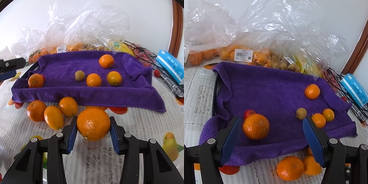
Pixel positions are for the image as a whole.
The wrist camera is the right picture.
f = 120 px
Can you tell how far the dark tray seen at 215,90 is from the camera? approximately 0.190 m
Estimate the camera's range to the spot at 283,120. approximately 0.229 m
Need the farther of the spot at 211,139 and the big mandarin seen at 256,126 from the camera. the big mandarin seen at 256,126
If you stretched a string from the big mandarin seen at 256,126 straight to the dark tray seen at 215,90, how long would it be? approximately 0.103 m
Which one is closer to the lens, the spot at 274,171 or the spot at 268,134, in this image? the spot at 274,171
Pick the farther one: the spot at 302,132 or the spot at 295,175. the spot at 302,132
